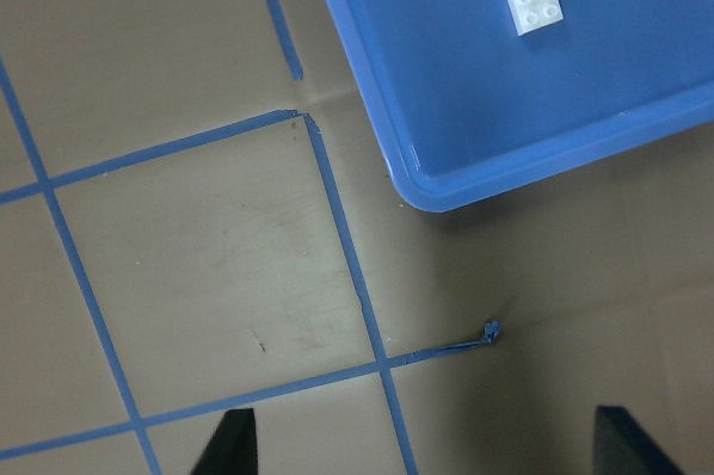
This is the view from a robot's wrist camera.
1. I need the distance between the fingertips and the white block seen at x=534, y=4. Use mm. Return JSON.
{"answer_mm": 353}
